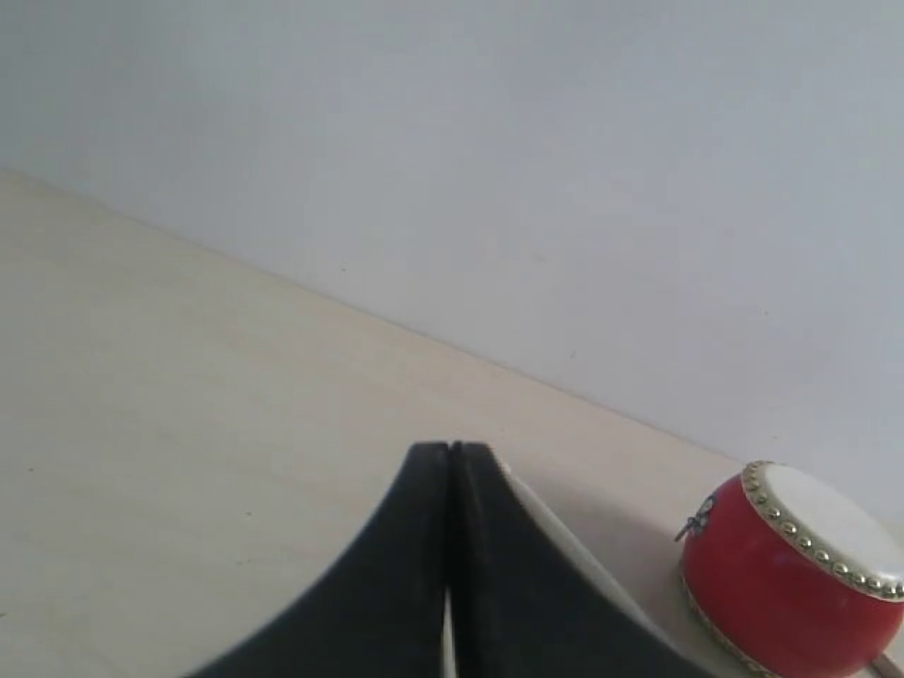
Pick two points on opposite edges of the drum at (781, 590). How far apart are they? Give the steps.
Physical size ≈ 13.6 cm
Endpoints: (726, 646), (860, 512)
Size in the image = √((860 - 726)² + (646 - 512)²) = 190 px
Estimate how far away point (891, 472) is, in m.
0.779
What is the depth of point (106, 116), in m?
0.627
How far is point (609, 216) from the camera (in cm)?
66.2
